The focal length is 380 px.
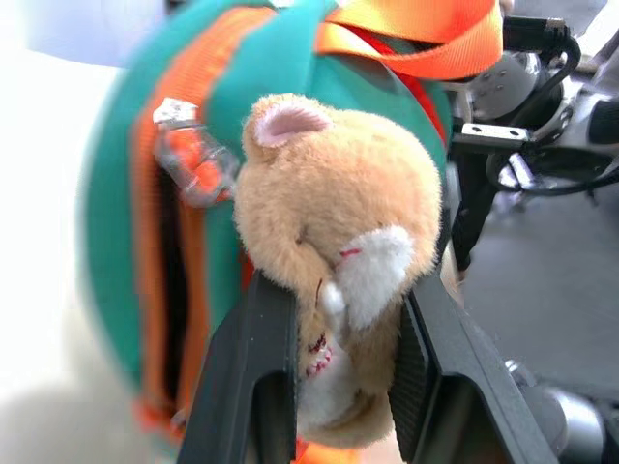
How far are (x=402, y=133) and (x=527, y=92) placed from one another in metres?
0.244

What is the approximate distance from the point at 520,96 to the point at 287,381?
0.285 m

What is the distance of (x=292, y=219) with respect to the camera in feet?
0.241

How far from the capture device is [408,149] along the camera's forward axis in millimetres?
76

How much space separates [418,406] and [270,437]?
0.085 ft

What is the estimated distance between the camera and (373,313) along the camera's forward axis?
0.070m

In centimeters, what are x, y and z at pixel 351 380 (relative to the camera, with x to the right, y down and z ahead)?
(0.8, 3.0, 7.6)

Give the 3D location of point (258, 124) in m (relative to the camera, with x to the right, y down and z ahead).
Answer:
(-0.010, -0.021, 0.072)

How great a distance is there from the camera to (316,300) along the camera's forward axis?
7.0 cm

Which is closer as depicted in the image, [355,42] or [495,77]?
[355,42]

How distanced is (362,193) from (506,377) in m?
0.039

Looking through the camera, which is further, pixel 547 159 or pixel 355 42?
pixel 547 159

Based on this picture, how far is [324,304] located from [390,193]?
0.078 ft

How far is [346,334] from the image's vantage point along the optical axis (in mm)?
72

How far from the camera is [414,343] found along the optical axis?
0.215 ft

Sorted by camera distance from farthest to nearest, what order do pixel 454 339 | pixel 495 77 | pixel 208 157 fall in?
pixel 495 77
pixel 208 157
pixel 454 339

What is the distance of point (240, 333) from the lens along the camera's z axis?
6.4 centimetres

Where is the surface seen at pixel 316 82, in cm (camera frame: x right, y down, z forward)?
(0.2, -4.8, 12.0)

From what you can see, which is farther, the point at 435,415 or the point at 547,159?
the point at 547,159

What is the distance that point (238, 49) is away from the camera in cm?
12.2

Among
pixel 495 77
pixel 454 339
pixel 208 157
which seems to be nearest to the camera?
pixel 454 339

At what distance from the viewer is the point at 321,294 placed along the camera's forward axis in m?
0.070

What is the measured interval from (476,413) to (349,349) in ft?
0.080
